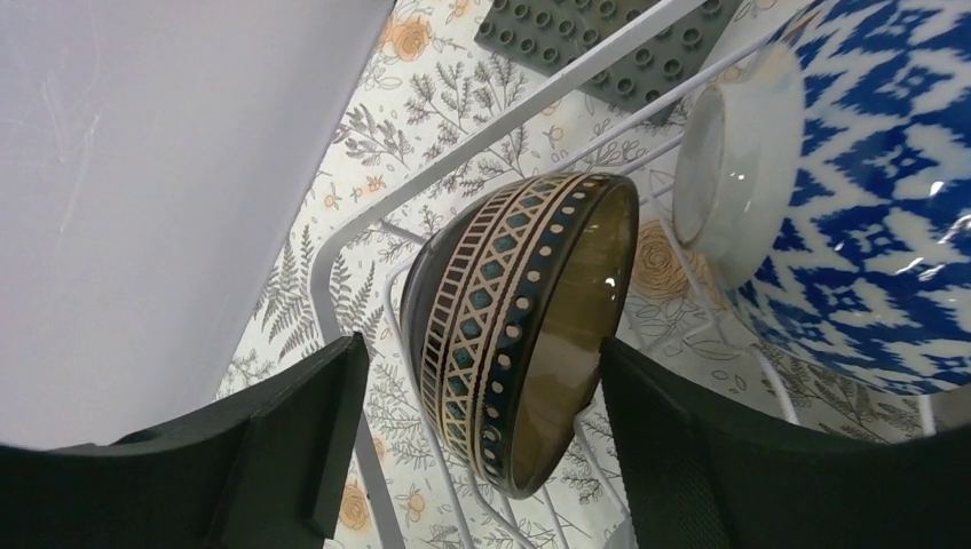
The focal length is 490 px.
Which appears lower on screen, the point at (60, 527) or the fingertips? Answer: The point at (60, 527).
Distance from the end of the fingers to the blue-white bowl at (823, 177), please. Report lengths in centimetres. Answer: Approx. 9.6 cm.
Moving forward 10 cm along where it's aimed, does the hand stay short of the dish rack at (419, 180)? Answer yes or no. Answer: No.
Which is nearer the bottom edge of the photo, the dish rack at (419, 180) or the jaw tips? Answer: The jaw tips.
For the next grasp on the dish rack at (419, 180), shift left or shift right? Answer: Left.
